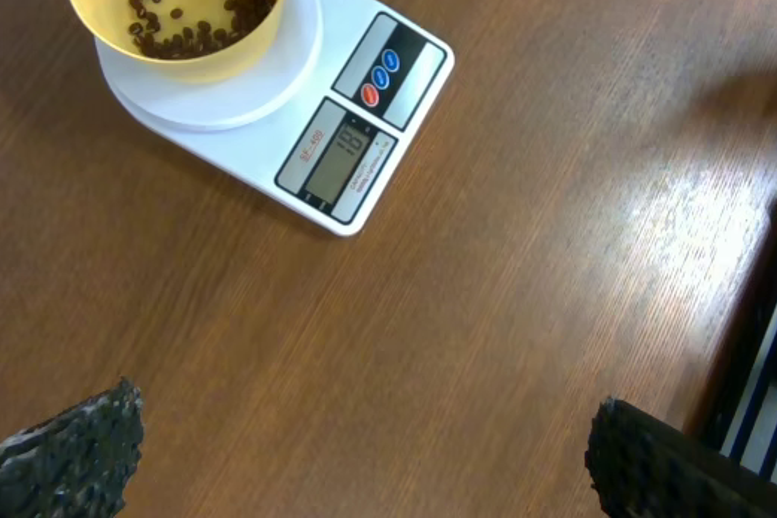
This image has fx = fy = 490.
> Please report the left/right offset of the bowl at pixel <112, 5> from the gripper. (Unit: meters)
Measured left/right from the fingertips, the bowl at pixel <112, 5> sits 0.152 meters left.
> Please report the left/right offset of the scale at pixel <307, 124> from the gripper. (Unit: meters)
Measured left/right from the fingertips, the scale at pixel <307, 124> sits 0.042 meters left.
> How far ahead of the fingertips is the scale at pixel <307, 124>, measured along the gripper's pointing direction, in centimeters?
The fingertips would draw level with the scale at pixel <307, 124> after a forward move of 24.4 centimeters.
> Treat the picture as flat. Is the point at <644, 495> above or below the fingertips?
In the picture, the point at <644, 495> is below the fingertips.
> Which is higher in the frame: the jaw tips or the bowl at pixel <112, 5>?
In the frame, the bowl at pixel <112, 5> appears higher than the jaw tips.
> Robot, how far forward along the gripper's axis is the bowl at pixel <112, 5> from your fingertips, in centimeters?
The along-axis distance from the fingertips to the bowl at pixel <112, 5> works out to 24.3 centimeters.
